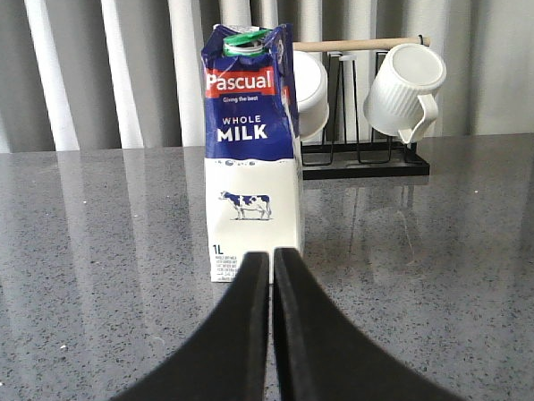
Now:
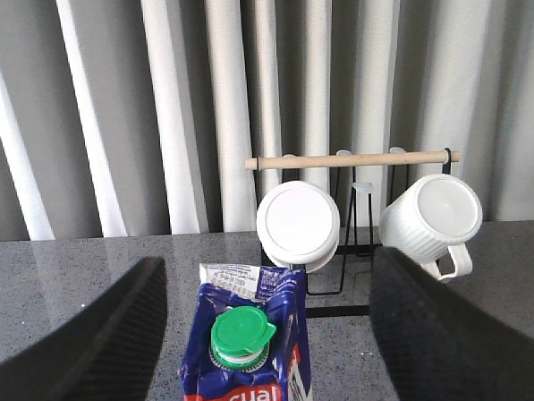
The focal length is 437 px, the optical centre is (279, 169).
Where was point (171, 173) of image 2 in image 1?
[183, 84]
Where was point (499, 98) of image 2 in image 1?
[470, 20]
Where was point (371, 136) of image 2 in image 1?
[359, 50]
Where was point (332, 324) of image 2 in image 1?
[326, 183]
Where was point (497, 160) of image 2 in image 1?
[472, 80]
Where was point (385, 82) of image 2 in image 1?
out of view
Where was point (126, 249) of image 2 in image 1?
[142, 154]
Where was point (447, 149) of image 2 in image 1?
[420, 36]
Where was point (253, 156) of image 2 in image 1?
hidden
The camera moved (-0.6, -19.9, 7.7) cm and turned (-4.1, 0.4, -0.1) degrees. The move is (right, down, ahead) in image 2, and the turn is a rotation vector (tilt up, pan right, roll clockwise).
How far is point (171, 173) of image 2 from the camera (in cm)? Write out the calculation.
Match in image 1: (183, 84)
Lens distortion: small
Without the rotation = (183, 84) rotated by (4.1, -0.4, 0.1) degrees = (178, 51)
Shift in y = 51 − 173 = -122 px
Pixels from centre = 51 − 169 = -118 px
Depth = (focal length × move down − pixels from centre × move ahead) ÷ shift = (437 × (-19.9) − (-118) × 7.7) ÷ (-122) = (-8696.3 − (-908.6)) ÷ (-122) = -7787.7 ÷ (-122) = 63.8 cm
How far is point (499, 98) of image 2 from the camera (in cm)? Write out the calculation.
Match in image 1: (470, 20)
Lens distortion: small
Without the rotation = (470, 20) rotated by (4.1, -0.4, 0.1) degrees = (472, -15)
Shift in y = -15 − 98 = -113 px
Pixels from centre = -15 − 169 = -184 px
Depth = (focal length × move down − pixels from centre × move ahead) ÷ shift = (437 × (-19.9) − (-184) × 7.7) ÷ (-113) = (-8696.3 − (-1416.8)) ÷ (-113) = -7279.5 ÷ (-113) = 64.4 cm
